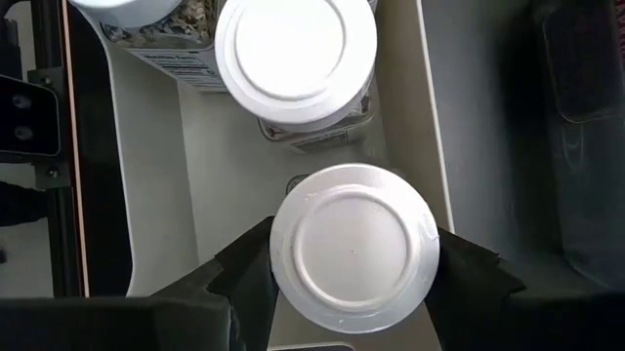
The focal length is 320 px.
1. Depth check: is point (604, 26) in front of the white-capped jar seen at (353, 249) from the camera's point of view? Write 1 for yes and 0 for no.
0
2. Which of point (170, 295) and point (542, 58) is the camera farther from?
point (542, 58)
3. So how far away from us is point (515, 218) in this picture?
about 18.8 centimeters
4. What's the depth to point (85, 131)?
about 20.3 centimeters
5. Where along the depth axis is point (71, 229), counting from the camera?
about 20.4 centimeters
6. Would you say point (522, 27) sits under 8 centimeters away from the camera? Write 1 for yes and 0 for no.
0
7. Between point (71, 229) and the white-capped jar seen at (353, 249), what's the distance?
about 20.8 centimeters
